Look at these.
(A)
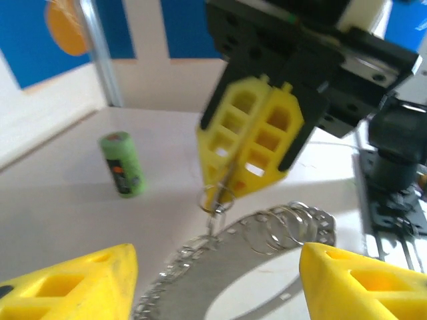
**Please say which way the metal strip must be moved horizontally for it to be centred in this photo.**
right

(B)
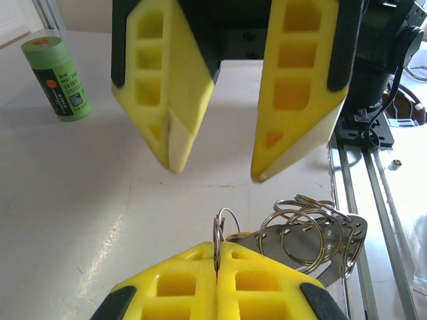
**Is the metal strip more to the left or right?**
right

